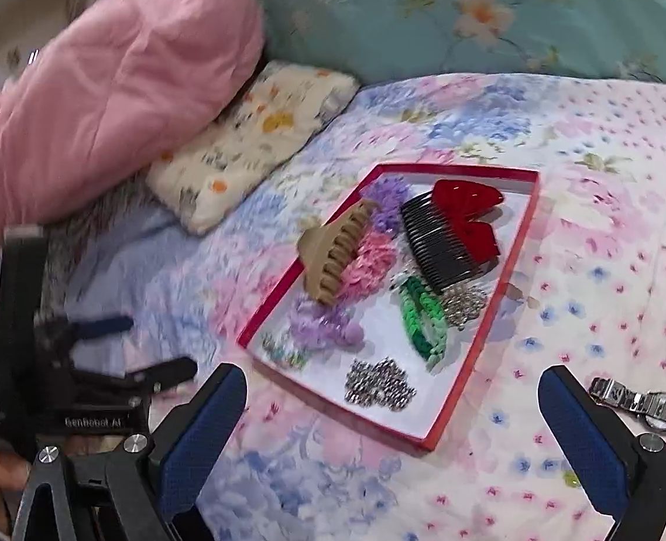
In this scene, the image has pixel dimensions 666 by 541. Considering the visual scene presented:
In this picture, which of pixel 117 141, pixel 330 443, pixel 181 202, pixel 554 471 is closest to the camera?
pixel 554 471

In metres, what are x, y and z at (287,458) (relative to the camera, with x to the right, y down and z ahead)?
(-0.041, 0.148, 0.258)

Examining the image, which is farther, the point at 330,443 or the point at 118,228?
the point at 118,228

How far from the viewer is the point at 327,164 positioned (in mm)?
576

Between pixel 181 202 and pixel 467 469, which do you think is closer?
pixel 467 469

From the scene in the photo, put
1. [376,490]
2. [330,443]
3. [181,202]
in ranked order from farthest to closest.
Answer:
[181,202], [330,443], [376,490]

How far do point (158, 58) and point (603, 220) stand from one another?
741 millimetres

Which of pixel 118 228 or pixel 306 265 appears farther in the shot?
pixel 118 228

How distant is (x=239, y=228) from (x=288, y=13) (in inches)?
19.57

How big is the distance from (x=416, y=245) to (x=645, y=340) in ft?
0.721

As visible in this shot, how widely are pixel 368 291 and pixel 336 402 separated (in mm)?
121

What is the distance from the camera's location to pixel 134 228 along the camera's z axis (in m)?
0.631

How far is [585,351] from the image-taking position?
0.718 ft

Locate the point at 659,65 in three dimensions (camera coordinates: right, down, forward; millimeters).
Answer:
(447, -297, 284)

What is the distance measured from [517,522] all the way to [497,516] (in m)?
0.015

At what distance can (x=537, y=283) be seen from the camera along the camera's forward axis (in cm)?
27.2

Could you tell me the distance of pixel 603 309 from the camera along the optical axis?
0.229m

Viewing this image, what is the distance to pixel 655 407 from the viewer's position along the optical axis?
155mm

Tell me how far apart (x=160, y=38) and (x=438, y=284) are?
0.662 metres

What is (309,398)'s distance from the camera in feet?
0.966

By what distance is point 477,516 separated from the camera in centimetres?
18.0

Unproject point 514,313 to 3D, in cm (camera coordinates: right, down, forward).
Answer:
(14.7, 3.6, 26.7)

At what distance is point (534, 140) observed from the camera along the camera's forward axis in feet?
1.293
